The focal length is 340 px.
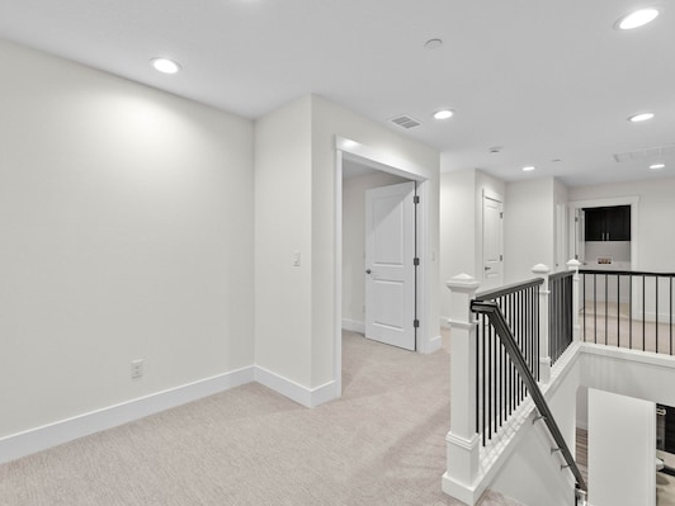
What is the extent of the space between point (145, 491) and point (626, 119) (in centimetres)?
492

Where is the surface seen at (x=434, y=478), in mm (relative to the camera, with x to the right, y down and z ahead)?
(523, 1244, 1937)

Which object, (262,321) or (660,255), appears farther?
(660,255)

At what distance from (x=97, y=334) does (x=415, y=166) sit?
3.45m

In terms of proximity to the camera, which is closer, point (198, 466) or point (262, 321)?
point (198, 466)

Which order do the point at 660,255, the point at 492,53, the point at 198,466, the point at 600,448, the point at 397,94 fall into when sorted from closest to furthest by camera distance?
the point at 198,466, the point at 492,53, the point at 397,94, the point at 600,448, the point at 660,255

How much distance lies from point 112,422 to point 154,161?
194 centimetres

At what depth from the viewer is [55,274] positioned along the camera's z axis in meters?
2.08

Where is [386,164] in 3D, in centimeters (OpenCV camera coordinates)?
(48, -90, 350)

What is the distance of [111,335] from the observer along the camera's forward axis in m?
2.33

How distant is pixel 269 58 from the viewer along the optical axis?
7.31ft

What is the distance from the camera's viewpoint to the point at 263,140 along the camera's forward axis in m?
3.14

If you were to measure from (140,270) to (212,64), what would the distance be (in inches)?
62.4

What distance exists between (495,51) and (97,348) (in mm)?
3328

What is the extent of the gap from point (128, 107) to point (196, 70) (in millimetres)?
592

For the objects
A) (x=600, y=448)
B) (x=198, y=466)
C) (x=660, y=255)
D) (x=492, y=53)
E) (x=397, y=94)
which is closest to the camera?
(x=198, y=466)

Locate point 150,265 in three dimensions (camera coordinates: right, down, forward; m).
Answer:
(-1.46, 0.10, 2.53)

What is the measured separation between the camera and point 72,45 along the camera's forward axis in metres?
1.96

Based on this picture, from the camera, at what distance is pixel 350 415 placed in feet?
8.63

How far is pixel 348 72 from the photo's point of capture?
2.45 meters

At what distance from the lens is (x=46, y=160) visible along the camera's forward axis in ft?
6.67

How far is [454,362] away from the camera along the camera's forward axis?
186cm

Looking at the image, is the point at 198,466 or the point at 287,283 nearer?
the point at 198,466
